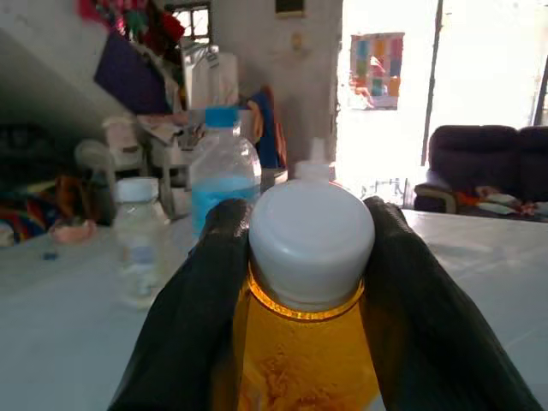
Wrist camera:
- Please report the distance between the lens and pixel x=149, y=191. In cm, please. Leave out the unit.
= 35.9
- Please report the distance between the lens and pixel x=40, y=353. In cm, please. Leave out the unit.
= 30.3
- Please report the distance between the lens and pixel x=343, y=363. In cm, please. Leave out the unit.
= 8.5
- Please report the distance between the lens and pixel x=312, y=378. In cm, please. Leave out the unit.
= 8.8
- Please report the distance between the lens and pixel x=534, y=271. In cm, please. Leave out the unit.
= 47.0
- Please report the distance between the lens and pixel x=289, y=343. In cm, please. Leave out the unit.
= 8.3
